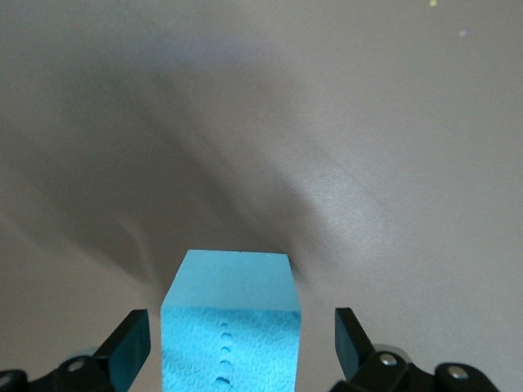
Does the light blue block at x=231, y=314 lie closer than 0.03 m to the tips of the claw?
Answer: no
